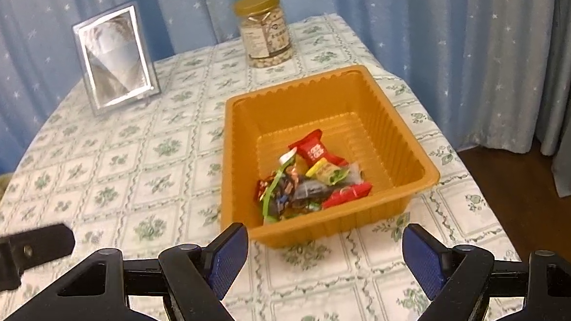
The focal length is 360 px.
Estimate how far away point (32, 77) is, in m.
0.879
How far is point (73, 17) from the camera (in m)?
0.809
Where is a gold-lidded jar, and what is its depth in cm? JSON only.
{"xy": [265, 36], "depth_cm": 69.8}
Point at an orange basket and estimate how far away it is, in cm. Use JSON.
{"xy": [343, 102], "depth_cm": 54.9}
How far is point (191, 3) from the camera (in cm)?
85.3
